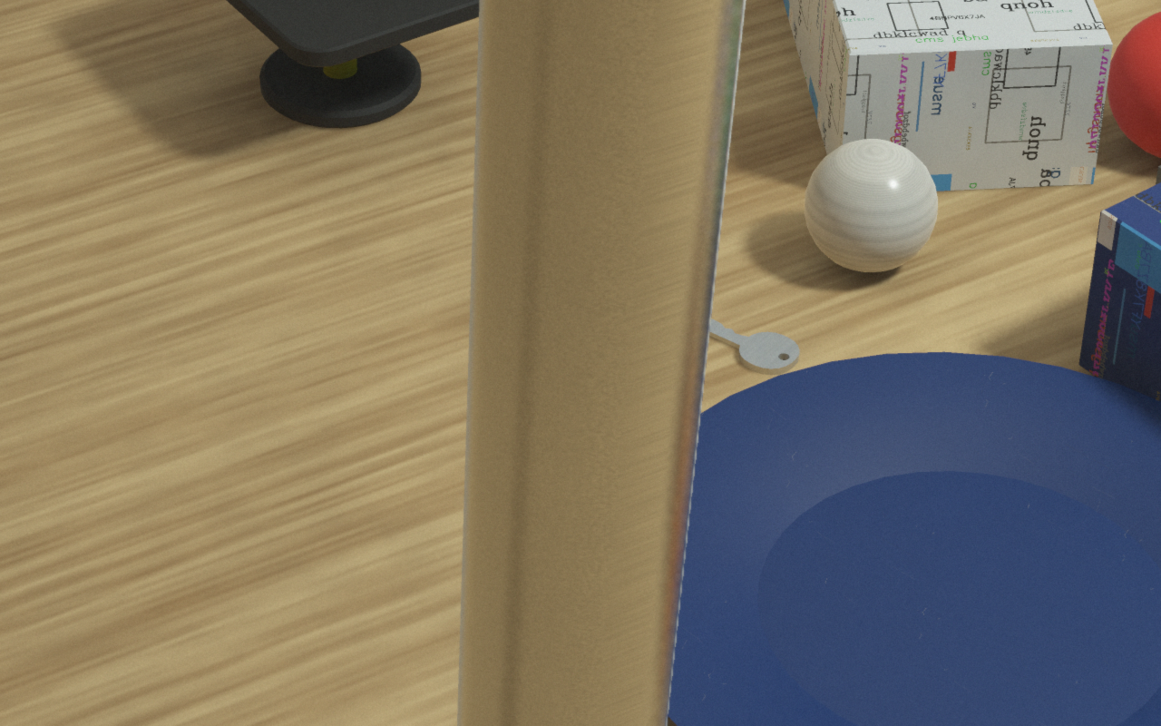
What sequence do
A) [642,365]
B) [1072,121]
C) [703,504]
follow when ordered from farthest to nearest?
1. [1072,121]
2. [703,504]
3. [642,365]

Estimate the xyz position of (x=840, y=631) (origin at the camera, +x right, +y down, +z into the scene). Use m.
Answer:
(0.082, 0.085, 0.945)

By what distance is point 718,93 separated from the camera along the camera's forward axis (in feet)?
1.50

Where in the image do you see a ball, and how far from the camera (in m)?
[871,205], 1.071 m

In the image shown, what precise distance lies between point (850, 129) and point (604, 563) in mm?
623

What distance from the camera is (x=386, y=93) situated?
3.881ft

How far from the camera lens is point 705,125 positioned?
18.08 inches

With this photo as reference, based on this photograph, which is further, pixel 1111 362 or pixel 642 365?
pixel 1111 362

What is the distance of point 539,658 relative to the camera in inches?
21.24

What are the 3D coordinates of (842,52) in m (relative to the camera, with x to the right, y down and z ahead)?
(0.098, -0.116, 1.118)

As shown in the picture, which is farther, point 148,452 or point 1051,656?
point 148,452

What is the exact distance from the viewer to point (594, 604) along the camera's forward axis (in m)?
0.53

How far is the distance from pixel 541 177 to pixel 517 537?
83mm

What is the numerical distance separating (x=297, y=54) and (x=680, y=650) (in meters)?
0.31

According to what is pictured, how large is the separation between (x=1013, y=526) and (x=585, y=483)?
1.644 feet

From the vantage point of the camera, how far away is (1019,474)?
1.01 m

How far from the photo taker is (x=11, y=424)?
1029 millimetres

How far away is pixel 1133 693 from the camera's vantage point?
924 millimetres
